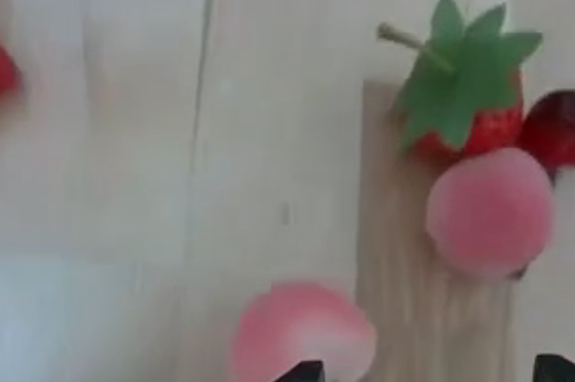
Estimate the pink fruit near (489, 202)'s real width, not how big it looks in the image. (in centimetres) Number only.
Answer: 3.2
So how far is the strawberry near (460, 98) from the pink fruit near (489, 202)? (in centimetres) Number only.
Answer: 2.6
